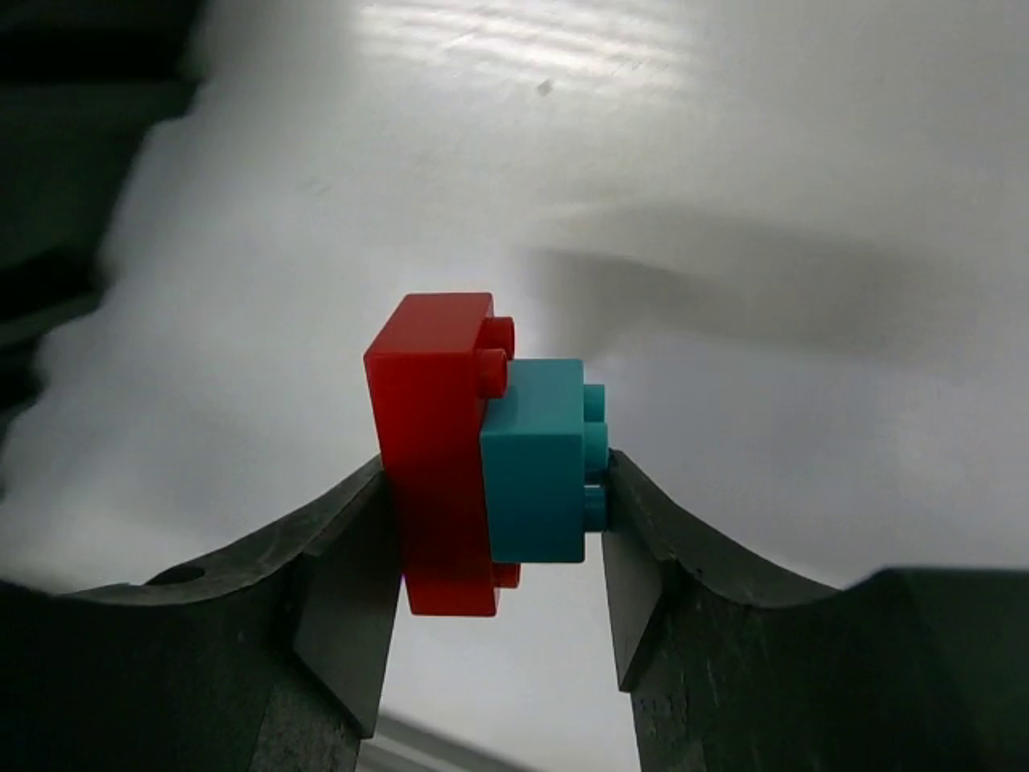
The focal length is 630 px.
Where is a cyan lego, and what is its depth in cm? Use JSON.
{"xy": [544, 430], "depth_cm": 11.3}
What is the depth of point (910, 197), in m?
0.151
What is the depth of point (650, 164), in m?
0.164
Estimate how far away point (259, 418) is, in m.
0.241
